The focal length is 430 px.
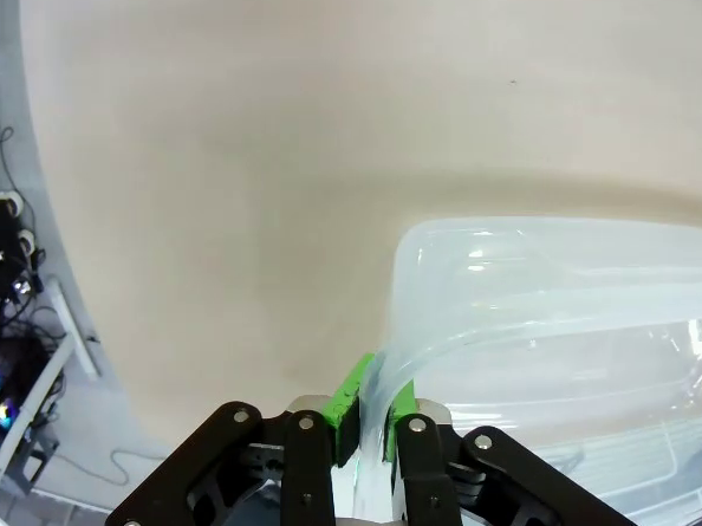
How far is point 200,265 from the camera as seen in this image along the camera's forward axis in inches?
8.44

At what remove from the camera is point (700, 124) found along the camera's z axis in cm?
16.4

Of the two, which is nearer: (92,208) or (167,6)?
(167,6)

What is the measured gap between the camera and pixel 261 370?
254 mm

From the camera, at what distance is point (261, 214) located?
19.9 cm

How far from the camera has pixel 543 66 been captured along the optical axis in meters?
0.16

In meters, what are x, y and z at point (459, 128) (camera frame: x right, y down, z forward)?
(0.047, -0.059, 0.176)

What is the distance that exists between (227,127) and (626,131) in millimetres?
188

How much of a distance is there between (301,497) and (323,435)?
2.2 centimetres

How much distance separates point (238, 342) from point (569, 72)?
0.22 metres

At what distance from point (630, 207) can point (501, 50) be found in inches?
4.32

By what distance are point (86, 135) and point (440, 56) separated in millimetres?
167

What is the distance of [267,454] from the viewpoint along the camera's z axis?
104 millimetres

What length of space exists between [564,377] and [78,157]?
1.036ft

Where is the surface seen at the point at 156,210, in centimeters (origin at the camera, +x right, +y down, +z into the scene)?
(-9.7, -2.6, 19.8)

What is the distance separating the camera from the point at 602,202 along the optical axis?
0.19 metres

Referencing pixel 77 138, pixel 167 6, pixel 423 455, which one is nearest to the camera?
pixel 423 455

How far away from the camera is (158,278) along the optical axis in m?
0.22

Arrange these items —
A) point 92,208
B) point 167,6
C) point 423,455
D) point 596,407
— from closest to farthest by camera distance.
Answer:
point 423,455 → point 167,6 → point 92,208 → point 596,407

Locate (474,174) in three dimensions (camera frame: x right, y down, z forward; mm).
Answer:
(56, -40, 187)

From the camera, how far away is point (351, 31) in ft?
0.51

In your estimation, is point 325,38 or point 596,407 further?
point 596,407
